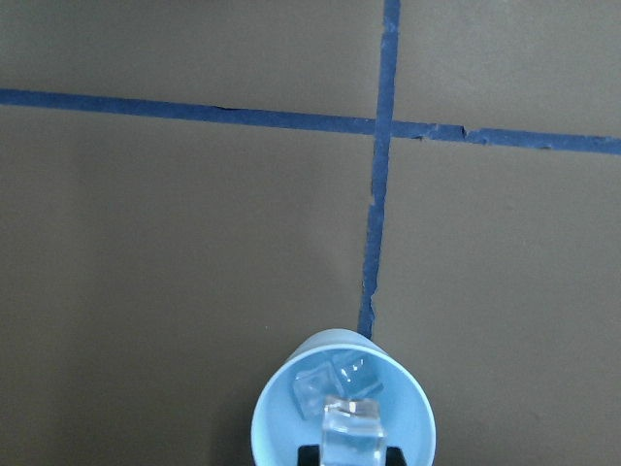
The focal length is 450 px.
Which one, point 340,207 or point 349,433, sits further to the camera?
point 340,207

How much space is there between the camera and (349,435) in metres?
0.148

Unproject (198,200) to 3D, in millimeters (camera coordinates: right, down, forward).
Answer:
(-69, -19, 272)

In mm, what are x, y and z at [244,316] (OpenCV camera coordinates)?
(-41, 51, 271)

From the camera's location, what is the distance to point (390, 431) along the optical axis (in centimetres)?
23.1

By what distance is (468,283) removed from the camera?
0.268 metres

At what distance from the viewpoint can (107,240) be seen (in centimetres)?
27.3

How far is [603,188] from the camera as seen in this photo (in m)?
0.267

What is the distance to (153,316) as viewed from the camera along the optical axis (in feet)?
0.891

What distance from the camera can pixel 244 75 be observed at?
10.68 inches

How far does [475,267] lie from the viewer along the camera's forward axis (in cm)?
26.8

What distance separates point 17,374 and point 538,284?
1.048 ft

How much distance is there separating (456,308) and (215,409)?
0.514 feet

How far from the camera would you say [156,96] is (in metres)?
0.272

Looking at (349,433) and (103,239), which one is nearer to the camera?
(349,433)

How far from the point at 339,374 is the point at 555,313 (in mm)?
134

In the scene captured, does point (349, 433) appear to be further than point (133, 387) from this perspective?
No

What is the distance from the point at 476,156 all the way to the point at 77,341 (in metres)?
0.266

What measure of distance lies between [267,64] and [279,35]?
0.063 feet

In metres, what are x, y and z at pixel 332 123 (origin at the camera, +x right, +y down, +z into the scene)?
(0.012, -0.065, 0.270)

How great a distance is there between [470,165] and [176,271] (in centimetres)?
18.8
